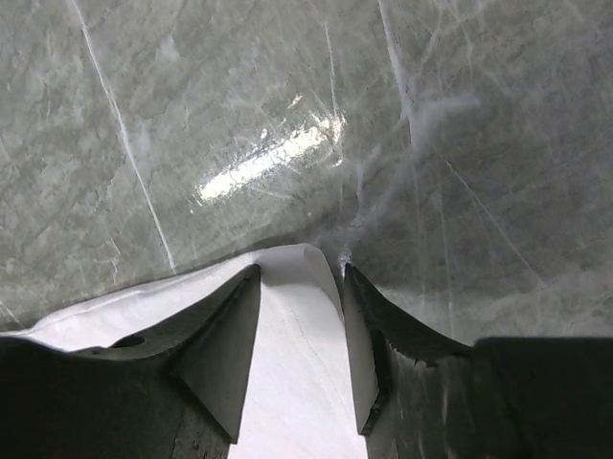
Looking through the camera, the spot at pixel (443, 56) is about 11.4cm away.
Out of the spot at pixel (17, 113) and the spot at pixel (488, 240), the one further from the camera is the spot at pixel (17, 113).
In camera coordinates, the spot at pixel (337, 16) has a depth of 11.8cm.
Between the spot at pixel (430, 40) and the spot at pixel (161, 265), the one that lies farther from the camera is the spot at pixel (161, 265).
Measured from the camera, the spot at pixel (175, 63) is 14.1cm away.
